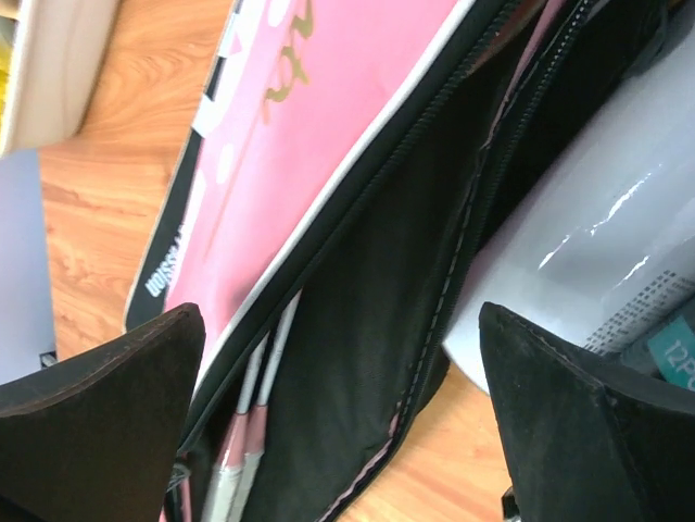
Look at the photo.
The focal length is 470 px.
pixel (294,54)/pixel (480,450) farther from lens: Pixel (480,450).
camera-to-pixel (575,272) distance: 0.157 metres.
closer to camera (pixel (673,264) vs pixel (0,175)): Pixel (673,264).
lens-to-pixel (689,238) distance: 0.134 metres.
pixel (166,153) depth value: 0.407 metres.
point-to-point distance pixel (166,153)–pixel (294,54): 0.312 metres.
